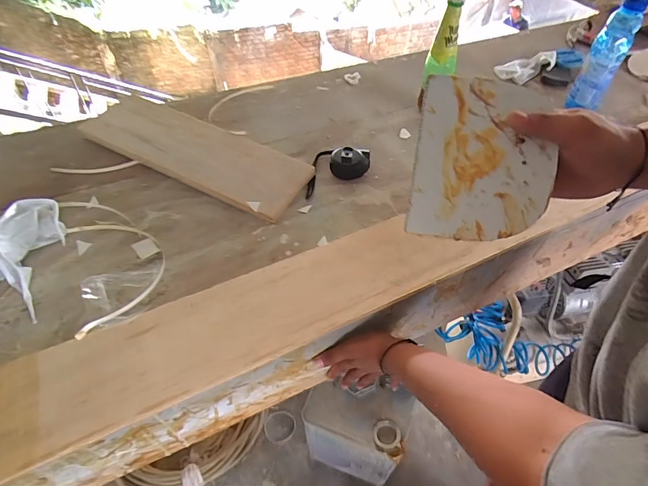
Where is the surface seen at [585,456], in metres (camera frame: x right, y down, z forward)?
(0.160, 0.130, 0.227)

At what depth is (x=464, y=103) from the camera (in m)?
0.349

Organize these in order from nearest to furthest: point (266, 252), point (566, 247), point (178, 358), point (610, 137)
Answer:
point (610, 137), point (178, 358), point (266, 252), point (566, 247)

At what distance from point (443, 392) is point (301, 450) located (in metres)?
0.884

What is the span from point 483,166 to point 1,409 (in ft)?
1.796

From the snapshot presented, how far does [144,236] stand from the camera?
0.590 meters

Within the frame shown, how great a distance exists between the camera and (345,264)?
1.750 ft

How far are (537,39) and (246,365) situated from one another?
3.756 ft

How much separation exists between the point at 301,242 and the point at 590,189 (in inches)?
14.45

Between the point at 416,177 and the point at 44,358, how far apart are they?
45.8 cm

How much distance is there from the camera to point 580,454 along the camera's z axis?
9.14 inches

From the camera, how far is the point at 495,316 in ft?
3.195

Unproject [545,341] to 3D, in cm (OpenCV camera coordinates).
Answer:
(61.1, 27.2, 103.3)

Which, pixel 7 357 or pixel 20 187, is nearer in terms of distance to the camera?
pixel 7 357

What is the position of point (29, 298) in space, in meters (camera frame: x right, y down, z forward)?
(-0.385, 0.072, 0.523)

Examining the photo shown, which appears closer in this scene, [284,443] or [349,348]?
[349,348]

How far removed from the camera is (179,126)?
29.06 inches

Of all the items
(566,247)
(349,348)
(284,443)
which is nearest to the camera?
(349,348)

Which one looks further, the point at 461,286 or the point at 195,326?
the point at 461,286

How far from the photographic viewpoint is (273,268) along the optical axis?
53.1 centimetres

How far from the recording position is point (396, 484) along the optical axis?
104.8cm

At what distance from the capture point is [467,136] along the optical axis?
1.136 ft

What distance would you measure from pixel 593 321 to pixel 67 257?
663 mm
